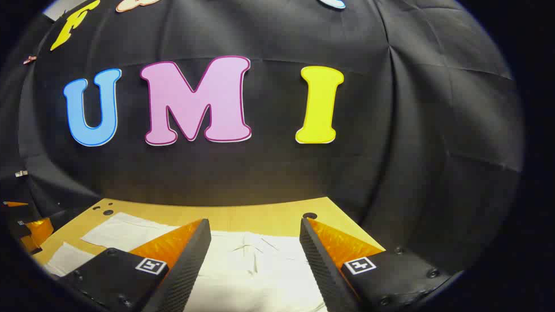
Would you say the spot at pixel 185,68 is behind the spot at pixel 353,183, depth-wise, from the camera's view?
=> no
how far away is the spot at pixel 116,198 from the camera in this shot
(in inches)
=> 21.6 in
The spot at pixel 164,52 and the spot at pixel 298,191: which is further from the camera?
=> the spot at pixel 298,191
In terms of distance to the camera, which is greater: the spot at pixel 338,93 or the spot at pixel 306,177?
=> the spot at pixel 306,177
